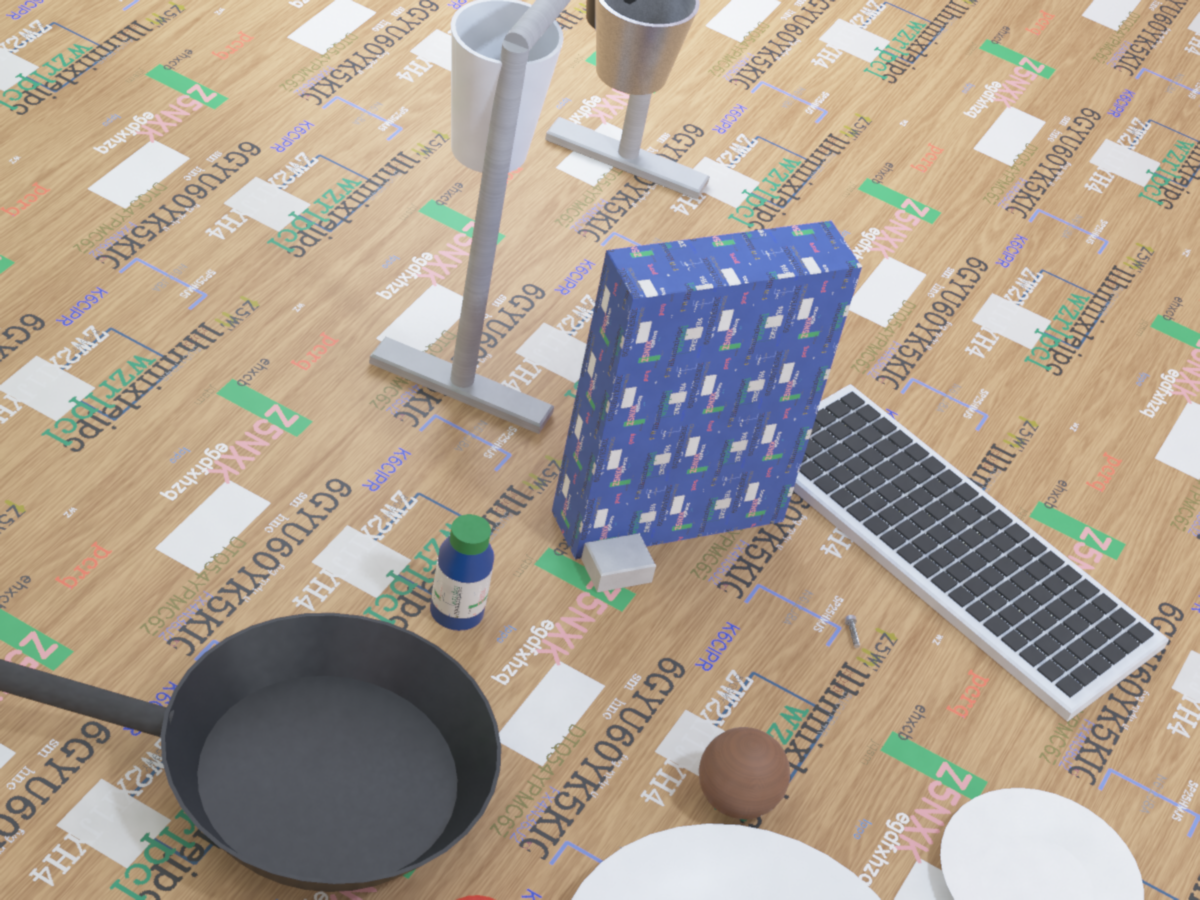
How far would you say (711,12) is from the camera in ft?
8.11

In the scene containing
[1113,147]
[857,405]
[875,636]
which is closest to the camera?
[875,636]

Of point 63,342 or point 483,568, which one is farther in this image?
point 63,342

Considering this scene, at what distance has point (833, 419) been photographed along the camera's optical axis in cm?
202.9

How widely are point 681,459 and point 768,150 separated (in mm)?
568

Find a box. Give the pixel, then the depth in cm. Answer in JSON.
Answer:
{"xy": [702, 383], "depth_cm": 178.9}

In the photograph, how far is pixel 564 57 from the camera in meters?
2.37

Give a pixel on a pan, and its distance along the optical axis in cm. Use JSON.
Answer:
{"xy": [314, 746], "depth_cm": 171.2}

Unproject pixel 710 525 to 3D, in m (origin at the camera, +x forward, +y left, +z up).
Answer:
(1.922, -0.090, -0.061)

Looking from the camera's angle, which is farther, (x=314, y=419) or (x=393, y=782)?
(x=314, y=419)

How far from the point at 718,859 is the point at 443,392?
0.51 metres

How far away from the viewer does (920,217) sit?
2.28m

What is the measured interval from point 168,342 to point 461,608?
38.6cm

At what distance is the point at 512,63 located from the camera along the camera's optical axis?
175.9cm

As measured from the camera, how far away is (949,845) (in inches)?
67.88

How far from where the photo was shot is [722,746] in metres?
1.70

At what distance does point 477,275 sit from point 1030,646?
1.748ft

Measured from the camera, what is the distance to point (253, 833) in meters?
1.65

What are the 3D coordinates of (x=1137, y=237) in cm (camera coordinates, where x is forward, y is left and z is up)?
(231.1, -52.6, 20.8)
